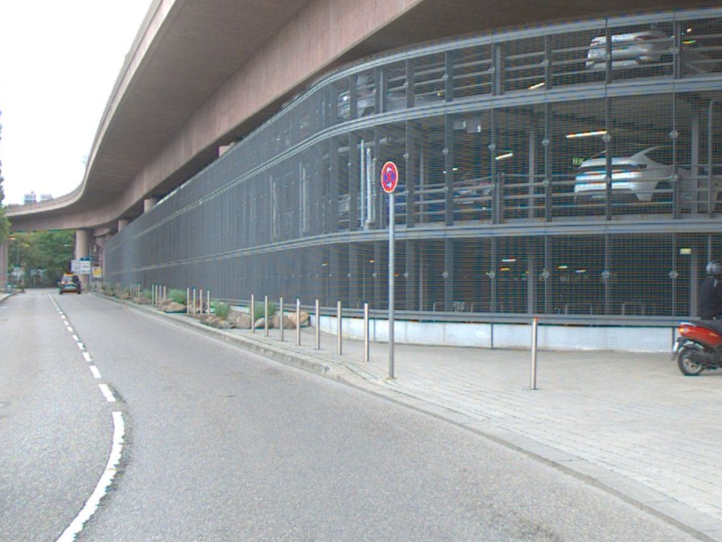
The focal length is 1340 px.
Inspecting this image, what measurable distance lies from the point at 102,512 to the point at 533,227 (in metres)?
19.4

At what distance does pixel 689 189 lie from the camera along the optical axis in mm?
28742

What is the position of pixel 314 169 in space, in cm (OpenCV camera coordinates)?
(-125, -263, 3664)

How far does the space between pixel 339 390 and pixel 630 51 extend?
12.3 meters

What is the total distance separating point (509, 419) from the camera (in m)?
14.0

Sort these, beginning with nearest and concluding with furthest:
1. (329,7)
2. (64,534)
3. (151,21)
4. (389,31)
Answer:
(64,534) < (389,31) < (329,7) < (151,21)

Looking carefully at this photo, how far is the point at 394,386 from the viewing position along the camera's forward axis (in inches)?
711

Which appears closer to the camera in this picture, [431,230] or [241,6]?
[431,230]

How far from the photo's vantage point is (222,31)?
164ft

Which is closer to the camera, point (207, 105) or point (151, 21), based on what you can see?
point (151, 21)

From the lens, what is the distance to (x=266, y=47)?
51.9 meters

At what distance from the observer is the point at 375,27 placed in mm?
36336

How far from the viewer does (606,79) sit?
86.8 feet

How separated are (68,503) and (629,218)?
18.6 metres

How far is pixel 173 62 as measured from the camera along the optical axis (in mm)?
57437

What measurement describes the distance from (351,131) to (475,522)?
25.3 metres

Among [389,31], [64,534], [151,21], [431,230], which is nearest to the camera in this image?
[64,534]

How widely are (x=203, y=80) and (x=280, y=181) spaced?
69.2 ft

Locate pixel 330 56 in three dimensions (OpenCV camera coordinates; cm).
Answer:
(-92, -629, 4142)

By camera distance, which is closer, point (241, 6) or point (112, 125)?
point (241, 6)

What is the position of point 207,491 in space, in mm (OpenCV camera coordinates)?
(-1112, 1539, 9882)

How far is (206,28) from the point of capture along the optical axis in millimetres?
49727

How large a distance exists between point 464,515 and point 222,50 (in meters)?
46.4
